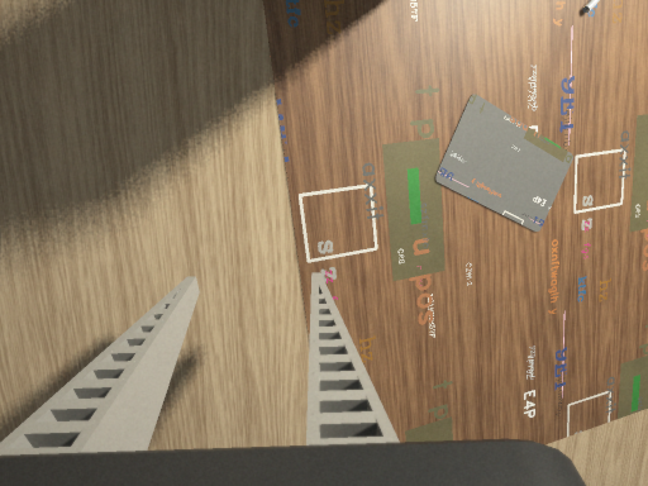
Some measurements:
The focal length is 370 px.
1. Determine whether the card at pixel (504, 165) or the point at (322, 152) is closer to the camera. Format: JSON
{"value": "point at (322, 152)"}
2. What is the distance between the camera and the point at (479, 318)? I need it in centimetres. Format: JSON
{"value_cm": 24}
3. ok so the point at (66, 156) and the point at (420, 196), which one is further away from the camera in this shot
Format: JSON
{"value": "point at (420, 196)"}
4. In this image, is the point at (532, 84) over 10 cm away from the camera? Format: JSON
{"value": true}
